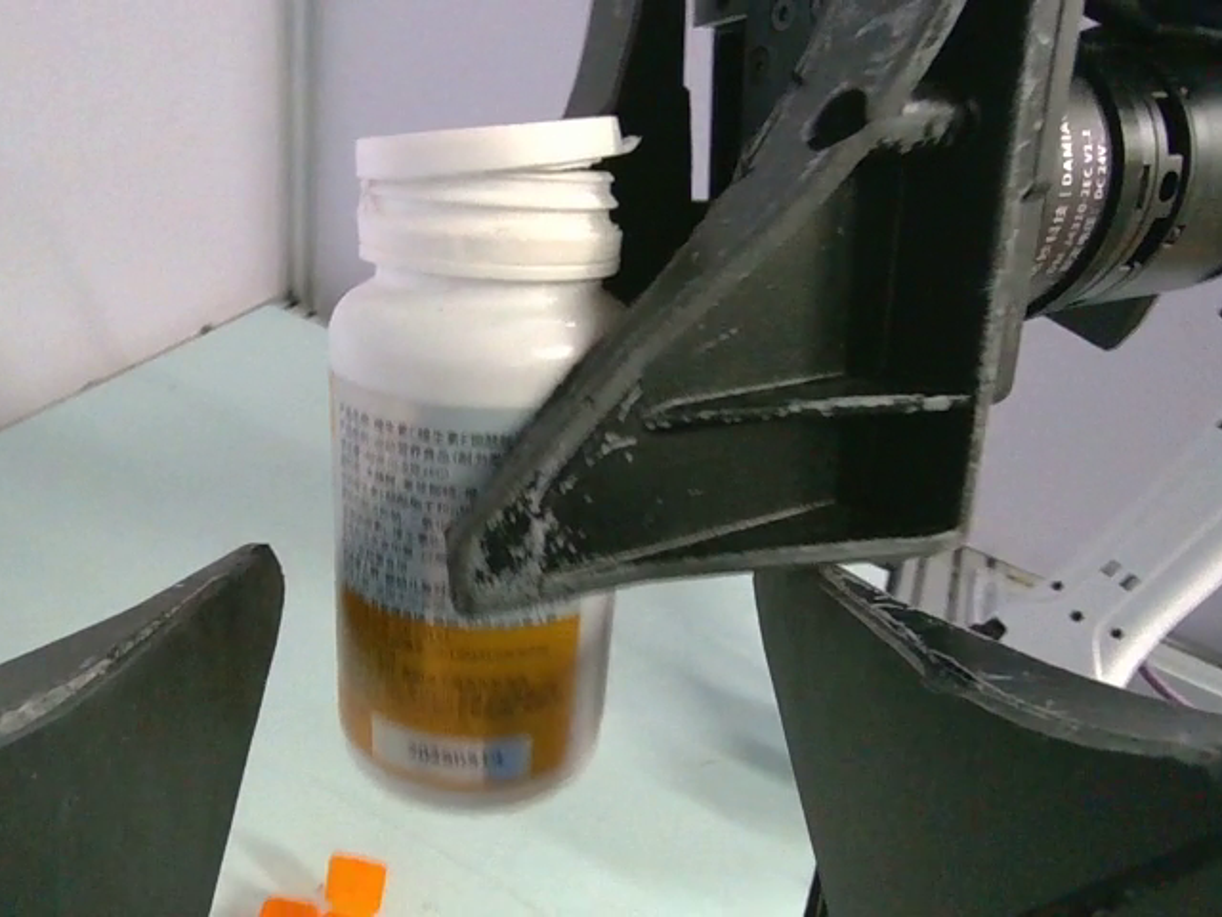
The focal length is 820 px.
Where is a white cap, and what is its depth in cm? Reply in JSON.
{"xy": [550, 144], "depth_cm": 11.0}
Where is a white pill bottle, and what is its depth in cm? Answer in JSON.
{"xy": [470, 696], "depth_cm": 12.4}
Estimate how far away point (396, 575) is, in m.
0.12
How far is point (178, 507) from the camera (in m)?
0.65
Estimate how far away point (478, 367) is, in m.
0.11
